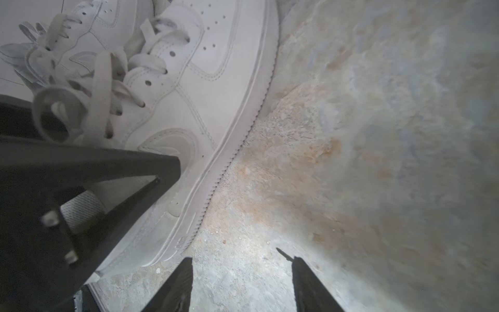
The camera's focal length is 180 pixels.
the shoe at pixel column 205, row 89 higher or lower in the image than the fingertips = Higher
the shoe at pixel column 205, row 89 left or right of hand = Left
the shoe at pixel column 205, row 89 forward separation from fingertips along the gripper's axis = 9.0 centimetres
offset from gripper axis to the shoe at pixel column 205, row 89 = Left 3.1 centimetres, then up 7.6 centimetres
